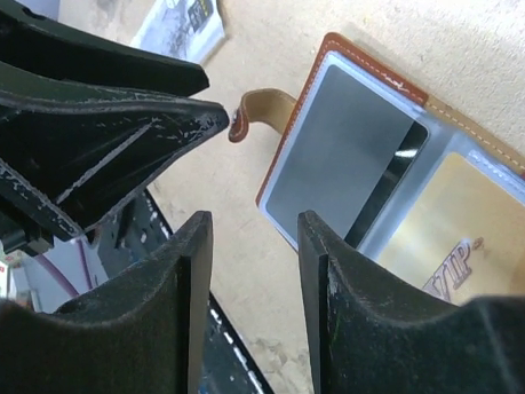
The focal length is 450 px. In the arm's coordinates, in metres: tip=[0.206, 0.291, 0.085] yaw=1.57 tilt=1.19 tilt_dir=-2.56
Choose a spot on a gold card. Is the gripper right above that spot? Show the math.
Gold card: pixel (468, 242)
Where the gripper would land: (379, 207)
Offset right in the picture ≈ 0.038 m
Offset up in the picture ≈ -0.010 m
Picture right, in the arm's axes = (cos(yaw), sin(yaw)) = (cos(1.57), sin(1.57)) = (0.001, 1.000)
Picture up, in the arm's axes = (-sin(yaw), cos(yaw)) = (-1.000, 0.001)
Move = offset right × picture right + offset up × picture up = 0.038 × (0.001, 1.000) + (-0.010) × (-1.000, 0.001) = (0.010, 0.038) m
Goal = tip + move = (0.206, 0.291) + (0.010, 0.038) = (0.216, 0.329) m
Length of the move = √(0.010² + 0.038²) = 0.039 m
Lined up (within 0.02 m)? 0.039 ≥ 0.02, so no
